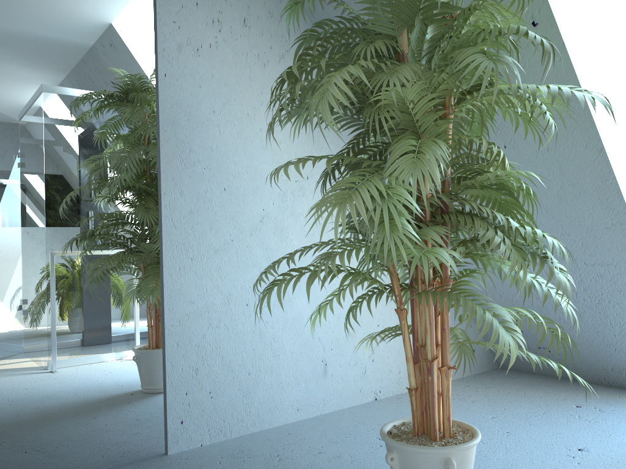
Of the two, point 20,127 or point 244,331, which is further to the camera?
point 244,331

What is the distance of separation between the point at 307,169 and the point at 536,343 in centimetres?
169

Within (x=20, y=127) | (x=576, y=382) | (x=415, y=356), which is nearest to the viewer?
(x=415, y=356)

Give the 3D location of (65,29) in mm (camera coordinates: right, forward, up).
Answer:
(-923, 2023, 765)

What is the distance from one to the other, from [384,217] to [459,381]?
7.57 feet

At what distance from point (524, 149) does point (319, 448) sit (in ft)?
5.06

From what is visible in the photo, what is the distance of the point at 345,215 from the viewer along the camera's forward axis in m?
1.15

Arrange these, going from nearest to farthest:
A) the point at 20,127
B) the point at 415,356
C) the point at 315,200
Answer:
1. the point at 415,356
2. the point at 20,127
3. the point at 315,200

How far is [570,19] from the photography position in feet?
6.63

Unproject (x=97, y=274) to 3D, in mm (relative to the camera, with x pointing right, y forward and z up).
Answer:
(-814, 2048, -151)

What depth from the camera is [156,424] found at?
7.08 ft

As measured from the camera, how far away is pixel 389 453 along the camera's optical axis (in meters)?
1.49

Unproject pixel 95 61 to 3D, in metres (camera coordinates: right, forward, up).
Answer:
(-0.83, 2.08, 0.66)

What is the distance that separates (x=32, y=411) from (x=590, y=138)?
7.63 ft

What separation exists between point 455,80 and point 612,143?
1056mm

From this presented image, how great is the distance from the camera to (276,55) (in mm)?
2571

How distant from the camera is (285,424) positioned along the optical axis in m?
2.50

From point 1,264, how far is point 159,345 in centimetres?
65

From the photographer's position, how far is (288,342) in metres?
2.54

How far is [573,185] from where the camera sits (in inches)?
91.9

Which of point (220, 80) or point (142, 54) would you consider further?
point (220, 80)

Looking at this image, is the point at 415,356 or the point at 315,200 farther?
the point at 315,200

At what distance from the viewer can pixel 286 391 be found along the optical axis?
8.25 feet
